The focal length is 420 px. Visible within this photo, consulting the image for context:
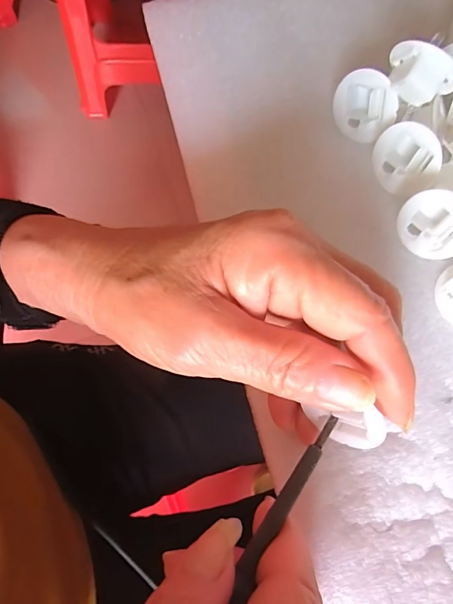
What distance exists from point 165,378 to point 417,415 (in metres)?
0.230

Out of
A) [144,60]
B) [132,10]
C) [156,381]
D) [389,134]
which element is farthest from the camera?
[132,10]

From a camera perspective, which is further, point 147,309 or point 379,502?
point 379,502

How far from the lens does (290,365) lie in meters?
0.132

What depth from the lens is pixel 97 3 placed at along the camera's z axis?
124.0cm

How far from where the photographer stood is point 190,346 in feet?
0.428

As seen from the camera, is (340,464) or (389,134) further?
(389,134)

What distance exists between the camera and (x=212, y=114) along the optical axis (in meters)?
0.234

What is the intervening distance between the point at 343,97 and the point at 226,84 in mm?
64

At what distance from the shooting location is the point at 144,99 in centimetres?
119.4

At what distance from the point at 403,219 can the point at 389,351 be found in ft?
0.291

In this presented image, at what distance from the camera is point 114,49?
104.1cm

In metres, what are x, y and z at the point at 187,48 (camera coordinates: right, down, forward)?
(-0.022, -0.142, 0.246)

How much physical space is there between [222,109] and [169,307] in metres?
0.146

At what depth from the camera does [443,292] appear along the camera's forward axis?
7.55 inches

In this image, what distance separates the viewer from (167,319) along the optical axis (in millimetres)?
134

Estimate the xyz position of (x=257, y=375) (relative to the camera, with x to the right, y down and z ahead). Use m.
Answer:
(0.010, 0.024, 0.134)

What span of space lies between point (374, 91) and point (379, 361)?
141 millimetres

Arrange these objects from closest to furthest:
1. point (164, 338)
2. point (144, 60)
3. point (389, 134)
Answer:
point (164, 338) → point (389, 134) → point (144, 60)

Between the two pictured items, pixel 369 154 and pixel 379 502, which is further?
pixel 369 154

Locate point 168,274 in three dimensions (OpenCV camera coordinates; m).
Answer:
(-0.019, -0.009, 0.139)

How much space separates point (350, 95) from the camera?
212 mm

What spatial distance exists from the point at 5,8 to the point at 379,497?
1.587 metres
